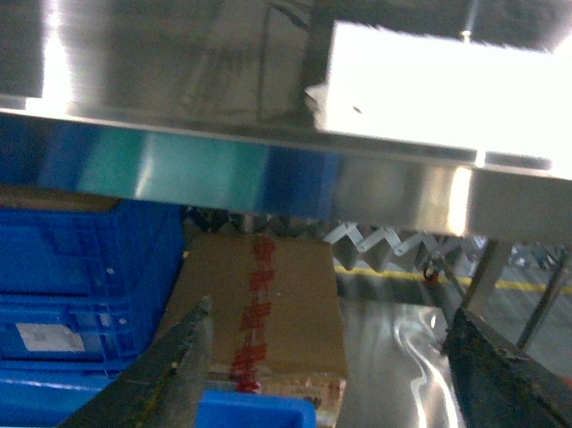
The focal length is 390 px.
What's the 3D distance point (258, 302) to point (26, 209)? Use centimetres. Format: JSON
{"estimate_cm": 47.9}

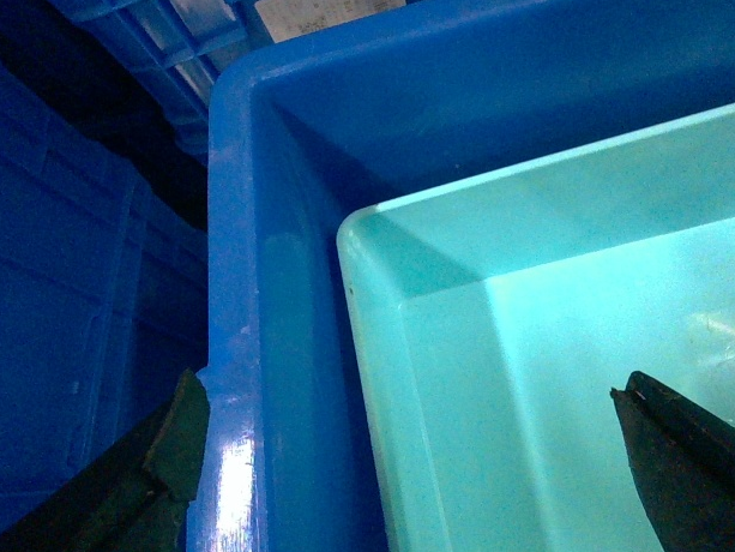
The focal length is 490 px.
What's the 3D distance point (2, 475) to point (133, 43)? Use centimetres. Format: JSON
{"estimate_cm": 27.7}

